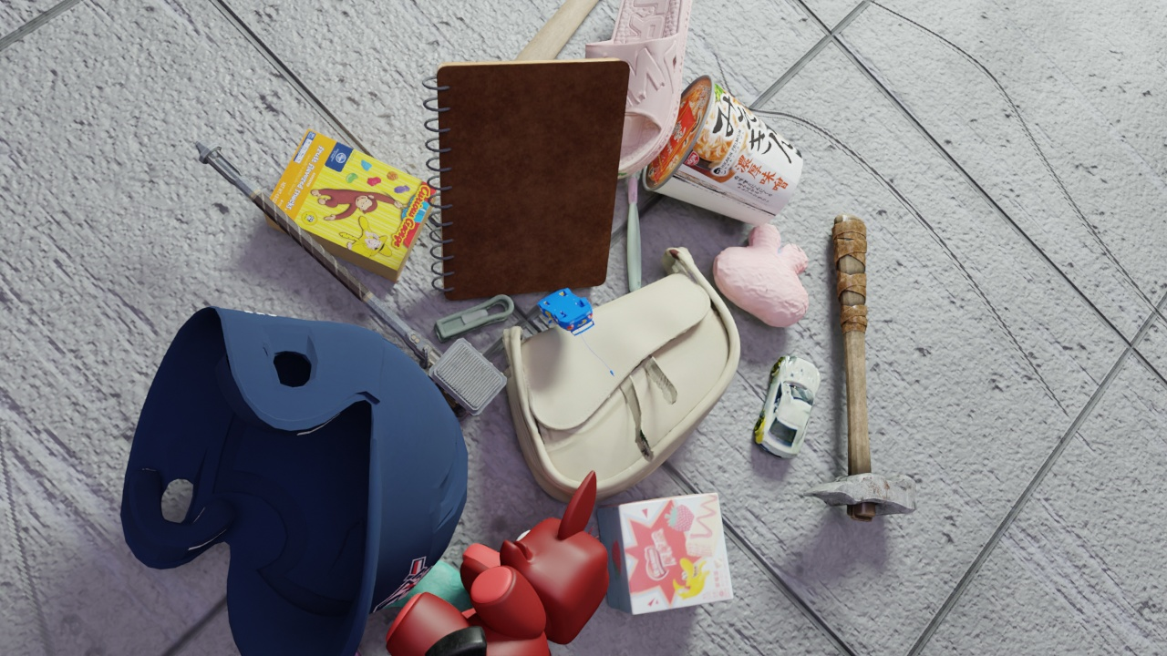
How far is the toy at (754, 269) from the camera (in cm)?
84.9
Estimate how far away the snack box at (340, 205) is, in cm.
76.7
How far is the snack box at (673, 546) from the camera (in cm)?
74.6
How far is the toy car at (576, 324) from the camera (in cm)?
73.6
